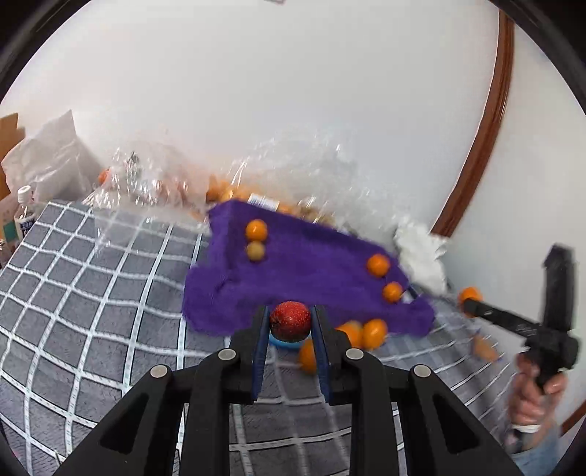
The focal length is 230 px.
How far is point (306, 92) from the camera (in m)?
0.400
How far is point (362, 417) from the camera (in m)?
0.049
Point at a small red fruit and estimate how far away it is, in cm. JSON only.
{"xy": [289, 318], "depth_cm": 11.0}
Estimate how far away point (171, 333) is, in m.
0.167
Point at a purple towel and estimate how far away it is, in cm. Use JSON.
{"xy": [311, 271], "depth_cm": 33.4}
